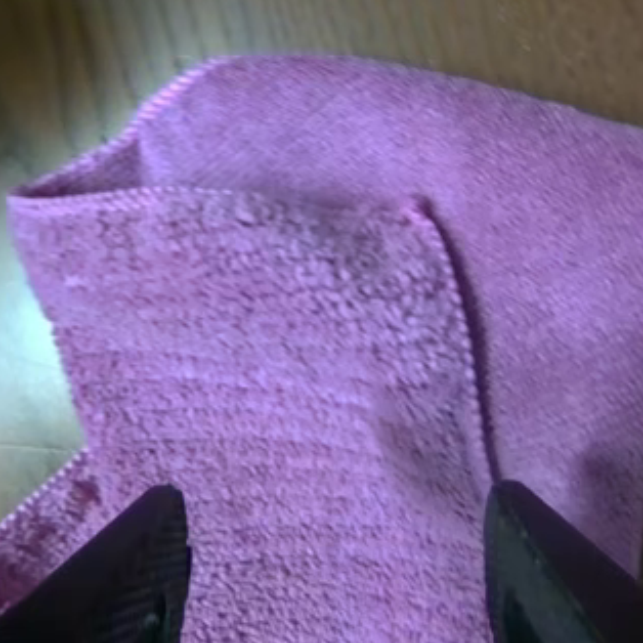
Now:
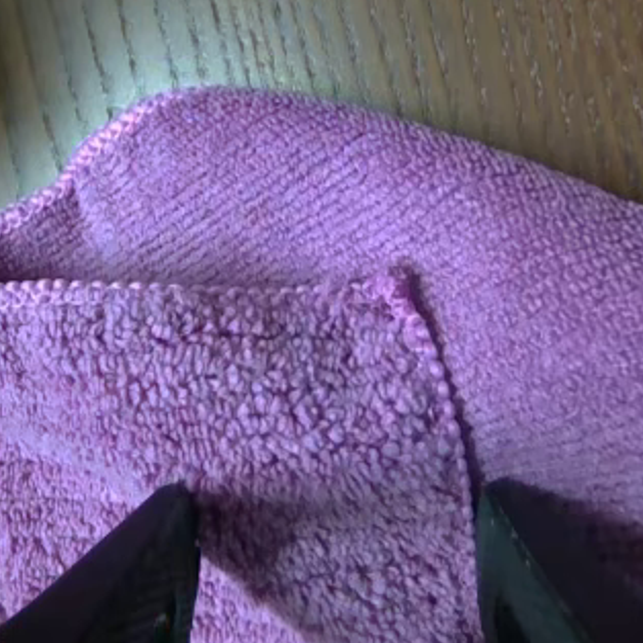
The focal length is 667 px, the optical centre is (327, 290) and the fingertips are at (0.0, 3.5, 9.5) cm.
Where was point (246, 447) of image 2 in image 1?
[300, 297]
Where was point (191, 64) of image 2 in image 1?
[241, 24]
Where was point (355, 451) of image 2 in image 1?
[381, 302]
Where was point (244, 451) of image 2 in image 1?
[298, 300]
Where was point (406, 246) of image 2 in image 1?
[394, 151]
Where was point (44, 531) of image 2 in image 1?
[130, 406]
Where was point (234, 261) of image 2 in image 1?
[266, 179]
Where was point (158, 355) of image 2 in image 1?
[240, 231]
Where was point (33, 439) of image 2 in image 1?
[123, 330]
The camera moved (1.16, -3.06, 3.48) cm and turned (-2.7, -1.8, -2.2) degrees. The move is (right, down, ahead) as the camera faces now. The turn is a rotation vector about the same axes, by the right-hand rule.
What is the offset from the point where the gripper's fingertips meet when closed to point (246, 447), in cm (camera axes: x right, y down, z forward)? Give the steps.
Same point in image 1: (300, 297)
Lens distortion: small
With the camera's turn undone = (300, 297) rotated by (2.7, 1.8, 2.2) degrees = (321, 265)
Disparity in y = 265 - 447 = -182 px
Pixels from centre = 265 - 290 = -25 px
Depth = (focal length * move down - pixels from centre * move ahead) / disparity = (667 * (-3.06) - (-25) * 3.48) / (-182) = (-2041.02 - (-87)) / (-182) = -1954.02 / (-182) = 10.7 cm
Right of the camera = (x - centre x) * depth / focal length = (246 - 327) * 10.7 / 667 = -1.3 cm
Down from the camera = (y - centre y) * depth / focal length = (447 - 290) * 10.7 / 667 = 2.5 cm
From the fingertips = (right, down, depth) - fingertips = (-1.3, 2.5, 10.7) - (0.0, 3.5, 9.5) = (-1.3, -1.0, 1.2) cm
Would closing now pinch that exact spot? maybe
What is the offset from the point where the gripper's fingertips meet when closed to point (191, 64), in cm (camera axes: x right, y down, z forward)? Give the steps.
Same point in image 1: (241, 24)
Lens distortion: small
With the camera's turn undone = (241, 24) rotated by (2.7, 1.8, 2.2) degrees = (272, -15)
Disparity in x = 272 - 191 = 81 px
Pixels from centre = 272 - 327 = -55 px
Depth = (focal length * move right - pixels from centre * move ahead) / disparity = (667 * 1.16 - (-55) * 3.48) / 81 = (773.72 - (-191.4)) / 81 = 965.12 / 81 = 11.9 cm
Right of the camera = (x - centre x) * depth / focal length = (191 - 327) * 11.9 / 667 = -2.4 cm
Down from the camera = (y - centre y) * depth / focal length = (64 - 290) * 11.9 / 667 = -4.0 cm
From the fingertips = (right, down, depth) - fingertips = (-2.4, -4.0, 11.9) - (0.0, 3.5, 9.5) = (-2.4, -7.5, 2.4) cm
Would closing now pinch that exact spot? no
